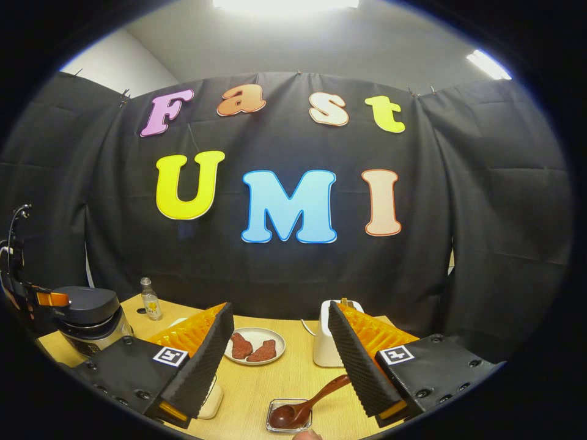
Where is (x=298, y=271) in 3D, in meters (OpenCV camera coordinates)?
(0.023, 0.237, 0.780)

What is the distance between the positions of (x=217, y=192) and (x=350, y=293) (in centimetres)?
75.4

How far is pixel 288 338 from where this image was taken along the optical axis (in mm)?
558

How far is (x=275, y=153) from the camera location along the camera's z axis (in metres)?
0.80

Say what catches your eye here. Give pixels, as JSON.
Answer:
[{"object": "little clear tray", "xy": [276, 426]}, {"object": "table", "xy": [254, 385]}]

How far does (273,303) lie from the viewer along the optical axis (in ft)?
2.54

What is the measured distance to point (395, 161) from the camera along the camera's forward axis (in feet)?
2.67

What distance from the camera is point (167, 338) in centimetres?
7.0

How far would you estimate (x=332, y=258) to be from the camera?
0.78 m

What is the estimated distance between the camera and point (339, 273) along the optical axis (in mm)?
780

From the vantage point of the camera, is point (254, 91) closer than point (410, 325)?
No

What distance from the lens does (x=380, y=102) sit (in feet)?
2.76

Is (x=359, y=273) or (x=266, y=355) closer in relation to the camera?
(x=266, y=355)

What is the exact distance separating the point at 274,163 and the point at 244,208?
9.72 inches

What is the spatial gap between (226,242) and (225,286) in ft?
0.74

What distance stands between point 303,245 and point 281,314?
0.36 meters

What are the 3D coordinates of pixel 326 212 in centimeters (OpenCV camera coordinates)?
(13.6, -3.5, 78.9)

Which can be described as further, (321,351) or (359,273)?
(359,273)
